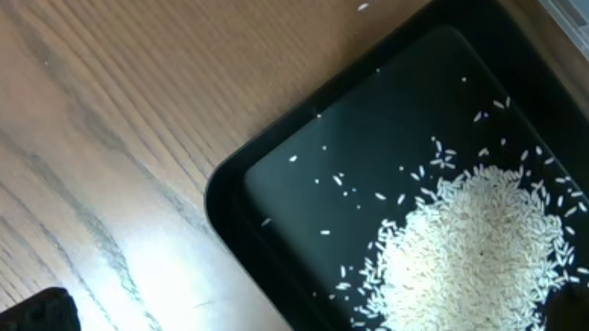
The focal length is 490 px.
**Question:** If I'm looking through this camera, how far away is the spot at pixel 266,52?
**Answer:** 28.7 centimeters

**Question:** Could you check if the spot at pixel 202,14 is closer to the camera than 10 centimeters? True or false?
**Answer:** False

**Question:** Need depth of the spot at pixel 188,25 from the camera.
**Answer:** 28.6 centimeters

**Question:** Judging from the image, how far is the spot at pixel 436,181 from the spot at pixel 202,14?
**Answer:** 16.8 centimeters

**Question:** Quick sanity check: the spot at pixel 270,49 more than 64 centimeters out from the camera? True or false?
**Answer:** False

